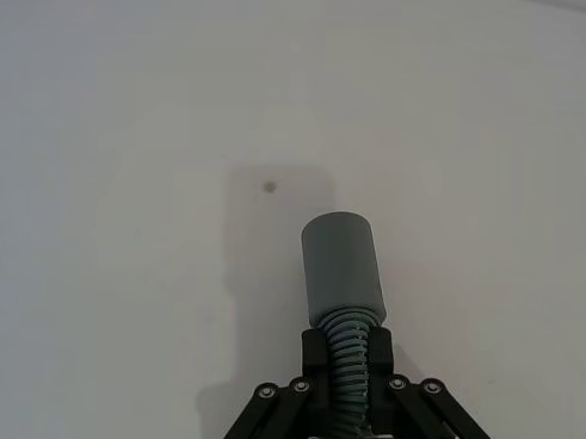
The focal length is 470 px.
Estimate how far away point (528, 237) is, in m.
0.181
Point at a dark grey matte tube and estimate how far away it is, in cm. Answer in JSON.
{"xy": [338, 240], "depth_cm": 17.0}
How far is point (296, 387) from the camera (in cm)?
14.9
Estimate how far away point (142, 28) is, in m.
0.217
